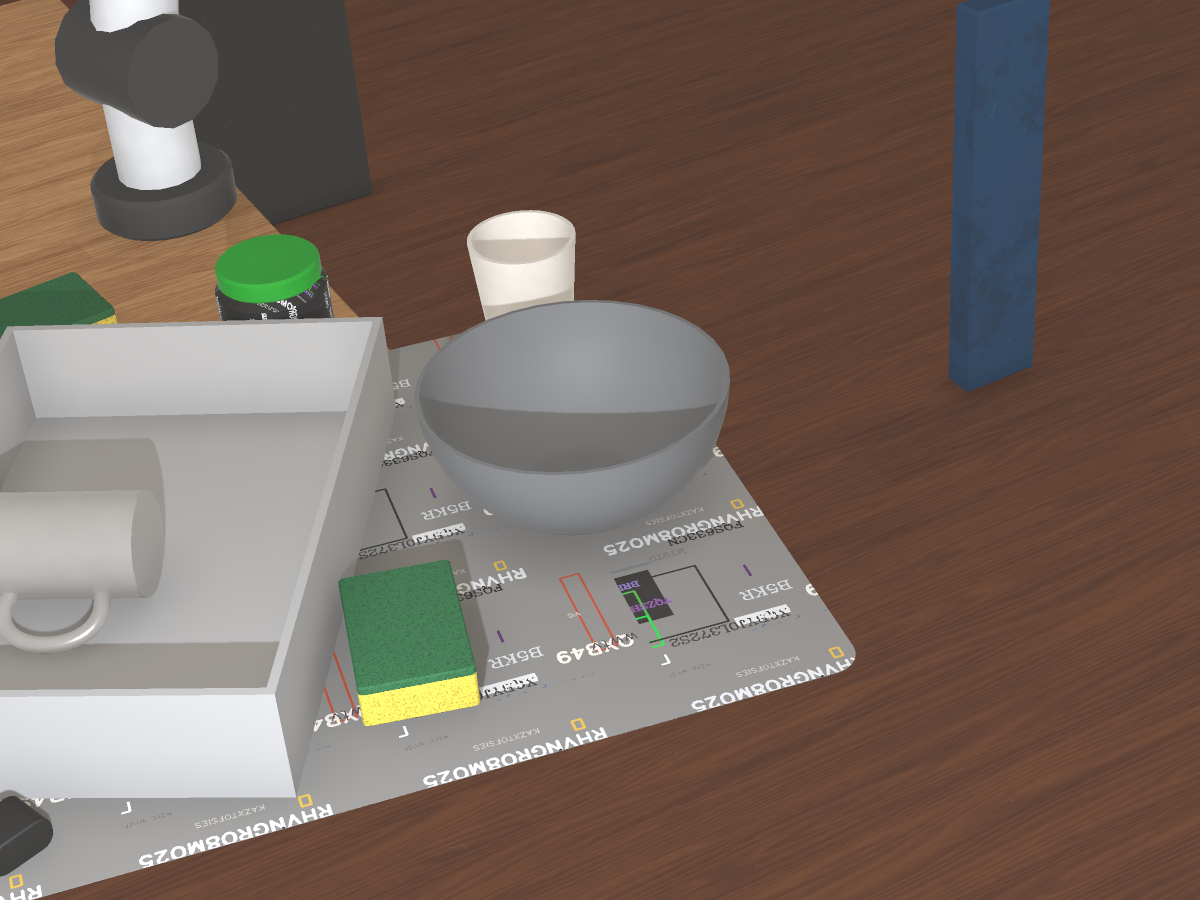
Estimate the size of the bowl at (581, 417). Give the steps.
Real span: about 19.5 cm
Endpoints: (418, 417), (724, 417)
Span in pixels = 724 - 418 = 306 px
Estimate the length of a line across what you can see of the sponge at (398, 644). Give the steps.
Real span: about 6.7 cm
Endpoints: (351, 653), (466, 632)
Span in pixels = sqrt((466 - 351)^2 + (653 - 632)^2) = 117 px
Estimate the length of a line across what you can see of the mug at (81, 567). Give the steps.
Real span: about 9.2 cm
Endpoints: (81, 491), (81, 644)
Span in pixels = 644 - 491 = 153 px
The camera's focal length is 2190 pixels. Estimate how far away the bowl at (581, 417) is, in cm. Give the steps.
Depth = focal length * real span / span in pixels = 2190 * 19.5 / 306 = 139.6 cm
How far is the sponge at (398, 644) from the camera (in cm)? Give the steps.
Depth = focal length * real span / span in pixels = 2190 * 6.7 / 117 = 125.4 cm
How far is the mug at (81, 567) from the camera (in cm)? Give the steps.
Depth = focal length * real span / span in pixels = 2190 * 9.2 / 153 = 131.7 cm
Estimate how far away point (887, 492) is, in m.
2.79
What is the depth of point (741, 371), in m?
3.05
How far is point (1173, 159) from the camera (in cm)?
345.6
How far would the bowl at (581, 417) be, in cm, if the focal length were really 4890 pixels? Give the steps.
Depth = focal length * real span / span in pixels = 4890 * 19.5 / 306 = 311.6 cm
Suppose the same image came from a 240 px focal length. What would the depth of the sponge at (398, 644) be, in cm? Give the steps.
Depth = focal length * real span / span in pixels = 240 * 6.7 / 117 = 13.7 cm
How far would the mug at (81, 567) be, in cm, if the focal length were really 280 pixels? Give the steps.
Depth = focal length * real span / span in pixels = 280 * 9.2 / 153 = 16.8 cm
